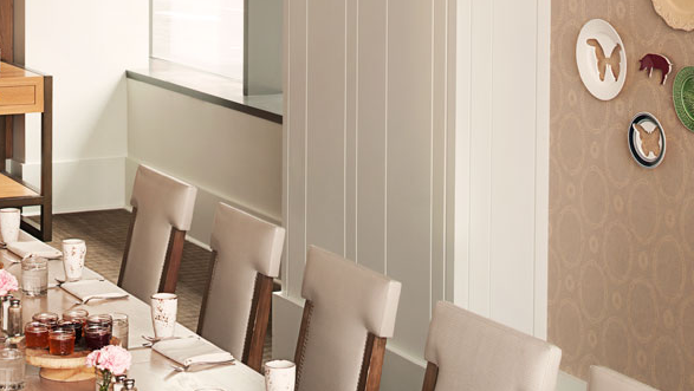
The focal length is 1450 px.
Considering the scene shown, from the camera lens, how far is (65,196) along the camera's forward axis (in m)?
8.31

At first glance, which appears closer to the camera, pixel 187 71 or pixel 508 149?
pixel 508 149

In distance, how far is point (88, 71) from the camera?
8199mm

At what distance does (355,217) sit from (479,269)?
594mm

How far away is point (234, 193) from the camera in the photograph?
7.43 metres

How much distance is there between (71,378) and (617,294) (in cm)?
189

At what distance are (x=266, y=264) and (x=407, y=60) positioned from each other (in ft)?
3.43

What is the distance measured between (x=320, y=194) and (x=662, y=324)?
1.45m

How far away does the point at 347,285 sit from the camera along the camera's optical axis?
140 inches

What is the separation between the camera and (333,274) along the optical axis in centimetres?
361

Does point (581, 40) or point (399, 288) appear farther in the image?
point (581, 40)

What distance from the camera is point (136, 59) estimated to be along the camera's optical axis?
833cm

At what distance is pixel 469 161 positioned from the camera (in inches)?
178

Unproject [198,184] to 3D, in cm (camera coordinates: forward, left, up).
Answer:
(772, 80, 6)

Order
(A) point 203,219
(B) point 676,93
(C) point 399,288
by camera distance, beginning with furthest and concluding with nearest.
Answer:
(A) point 203,219, (B) point 676,93, (C) point 399,288

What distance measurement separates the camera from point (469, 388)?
10.1 feet

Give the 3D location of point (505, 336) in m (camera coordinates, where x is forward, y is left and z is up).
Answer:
(2.99, -0.32, -0.29)

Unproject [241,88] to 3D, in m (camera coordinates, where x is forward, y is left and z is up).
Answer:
(7.77, 0.57, 0.58)

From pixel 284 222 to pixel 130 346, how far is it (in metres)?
2.14

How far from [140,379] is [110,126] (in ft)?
17.5

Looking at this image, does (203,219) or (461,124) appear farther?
(203,219)

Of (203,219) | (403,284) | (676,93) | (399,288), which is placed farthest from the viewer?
(203,219)

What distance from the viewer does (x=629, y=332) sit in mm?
4356
